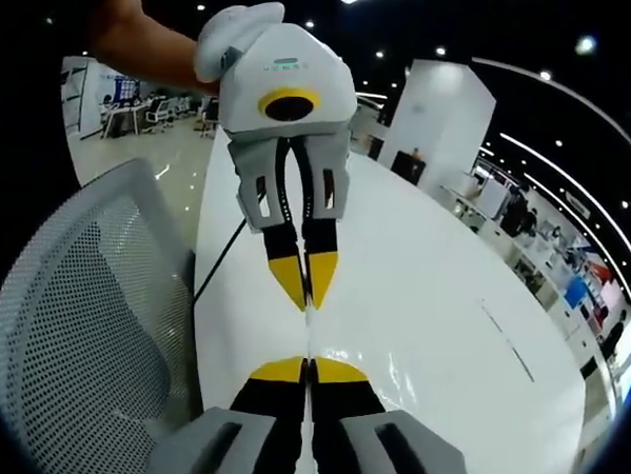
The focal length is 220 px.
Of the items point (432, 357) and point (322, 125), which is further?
point (432, 357)

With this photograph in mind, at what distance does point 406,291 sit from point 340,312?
0.515 feet

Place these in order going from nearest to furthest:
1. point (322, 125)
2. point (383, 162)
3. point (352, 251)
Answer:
point (322, 125)
point (352, 251)
point (383, 162)

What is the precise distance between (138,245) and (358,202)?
602 millimetres

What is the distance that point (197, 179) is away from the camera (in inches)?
90.79

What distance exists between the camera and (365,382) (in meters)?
0.075

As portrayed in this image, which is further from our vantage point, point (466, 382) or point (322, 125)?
point (466, 382)

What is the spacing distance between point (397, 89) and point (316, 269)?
4.291 metres

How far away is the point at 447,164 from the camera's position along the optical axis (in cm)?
227.8

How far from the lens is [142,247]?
8.14 inches

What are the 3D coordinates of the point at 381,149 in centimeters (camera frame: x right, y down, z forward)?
(95.8, -127.0, 292.6)

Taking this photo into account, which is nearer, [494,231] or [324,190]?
[324,190]

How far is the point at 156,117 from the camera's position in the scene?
341.7cm

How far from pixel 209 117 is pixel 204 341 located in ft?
15.824

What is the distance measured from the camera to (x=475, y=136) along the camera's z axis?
213.7 centimetres

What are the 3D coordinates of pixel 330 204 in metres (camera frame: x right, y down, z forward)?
(0.010, -0.022, 0.148)

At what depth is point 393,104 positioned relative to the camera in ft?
10.760

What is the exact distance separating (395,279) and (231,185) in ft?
1.418

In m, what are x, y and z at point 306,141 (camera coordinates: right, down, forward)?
(-0.006, -0.063, 0.138)

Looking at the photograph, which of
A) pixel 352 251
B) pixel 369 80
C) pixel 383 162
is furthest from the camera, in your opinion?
pixel 369 80

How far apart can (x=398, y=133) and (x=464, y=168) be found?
1.003m

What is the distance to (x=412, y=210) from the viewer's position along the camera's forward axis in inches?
33.06

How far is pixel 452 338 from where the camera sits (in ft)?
0.991
